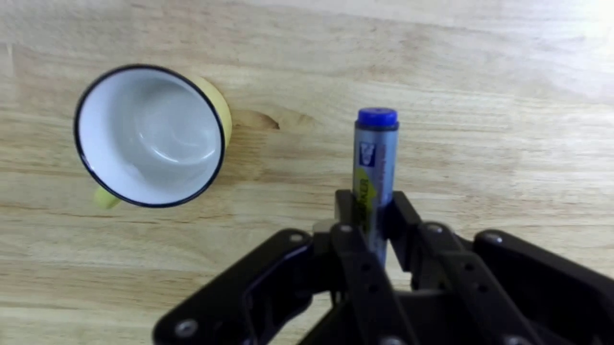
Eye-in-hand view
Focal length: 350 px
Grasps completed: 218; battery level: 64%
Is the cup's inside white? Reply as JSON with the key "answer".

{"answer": "yes"}

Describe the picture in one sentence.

A black gripper holds a marker with a blue end above a light wooden surface, with a pale yellow mug that is white inside to the left.

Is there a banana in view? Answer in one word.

No

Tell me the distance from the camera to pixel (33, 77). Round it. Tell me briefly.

The camera's distance to pixel (33, 77) comes out to 0.30 m.

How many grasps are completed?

218 grasps

